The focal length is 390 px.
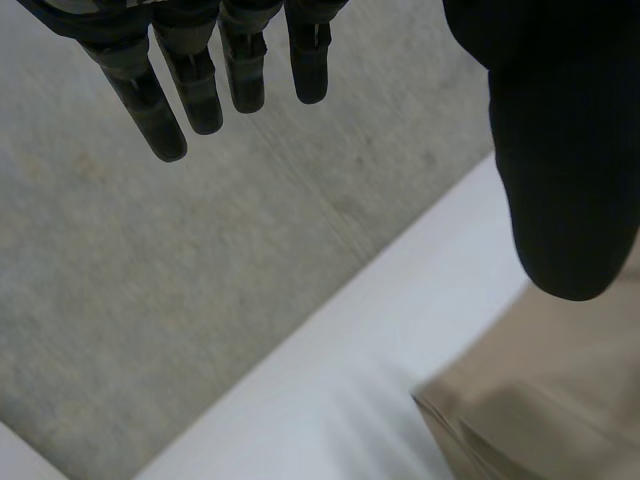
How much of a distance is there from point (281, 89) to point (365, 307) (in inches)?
15.01

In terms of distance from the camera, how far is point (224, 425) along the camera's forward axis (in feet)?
1.800

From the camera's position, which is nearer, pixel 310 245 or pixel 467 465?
pixel 467 465

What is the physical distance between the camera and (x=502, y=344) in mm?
320

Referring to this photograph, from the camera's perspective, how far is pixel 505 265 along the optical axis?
40.6 centimetres

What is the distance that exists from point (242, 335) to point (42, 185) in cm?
37.2

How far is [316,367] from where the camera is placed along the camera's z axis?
0.505m

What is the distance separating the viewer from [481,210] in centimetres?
56.0

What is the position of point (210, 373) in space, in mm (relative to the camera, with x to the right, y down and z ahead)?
(-180, 213, 638)

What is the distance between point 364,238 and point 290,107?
0.258 m

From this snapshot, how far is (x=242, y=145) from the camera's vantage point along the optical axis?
2.092 feet

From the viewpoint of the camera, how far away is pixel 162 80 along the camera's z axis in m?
0.599

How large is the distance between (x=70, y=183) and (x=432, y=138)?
23.86 inches

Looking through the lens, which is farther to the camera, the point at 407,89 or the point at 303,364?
the point at 407,89

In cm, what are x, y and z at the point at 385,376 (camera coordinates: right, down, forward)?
(6.4, 13.3, 39.1)

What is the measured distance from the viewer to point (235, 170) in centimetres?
63.6

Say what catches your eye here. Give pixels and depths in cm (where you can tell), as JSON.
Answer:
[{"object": "grey wall", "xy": [151, 281], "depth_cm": 60.8}, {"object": "shorts", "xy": [540, 410]}]
